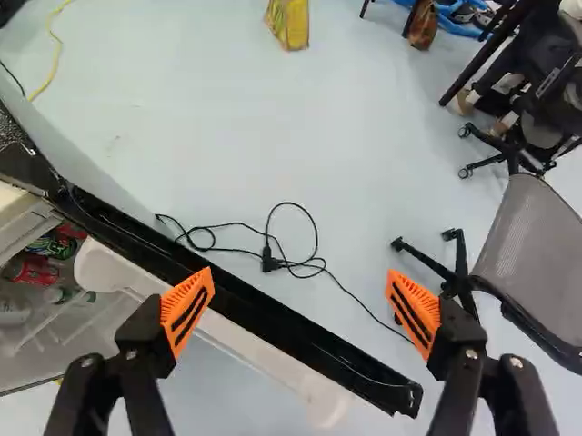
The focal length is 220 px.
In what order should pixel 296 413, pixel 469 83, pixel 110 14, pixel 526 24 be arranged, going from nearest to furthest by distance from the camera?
pixel 296 413, pixel 526 24, pixel 110 14, pixel 469 83

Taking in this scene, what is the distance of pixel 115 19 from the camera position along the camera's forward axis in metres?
1.479

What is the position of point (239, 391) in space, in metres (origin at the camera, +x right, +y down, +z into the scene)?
(-0.238, 0.645, 0.857)

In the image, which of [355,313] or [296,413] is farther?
[355,313]

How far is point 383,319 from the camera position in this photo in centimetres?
105.3

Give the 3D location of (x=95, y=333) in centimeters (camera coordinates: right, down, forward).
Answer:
(-66.0, 33.9, 68.4)

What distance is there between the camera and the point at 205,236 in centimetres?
105.2

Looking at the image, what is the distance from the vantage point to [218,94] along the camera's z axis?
1373 mm

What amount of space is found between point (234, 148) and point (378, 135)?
0.958 meters

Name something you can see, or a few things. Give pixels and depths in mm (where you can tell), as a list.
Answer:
- office chair [532, 255]: 642 mm
- black cord [269, 264]

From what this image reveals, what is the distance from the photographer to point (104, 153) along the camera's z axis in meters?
1.122

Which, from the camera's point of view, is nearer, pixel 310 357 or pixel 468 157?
pixel 310 357

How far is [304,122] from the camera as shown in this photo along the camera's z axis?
140.2 cm

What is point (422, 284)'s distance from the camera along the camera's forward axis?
1.149 meters

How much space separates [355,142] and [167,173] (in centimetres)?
112.7

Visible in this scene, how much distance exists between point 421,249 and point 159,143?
1.576 metres

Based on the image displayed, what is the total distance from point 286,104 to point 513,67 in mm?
1497

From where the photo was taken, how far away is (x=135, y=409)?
81mm
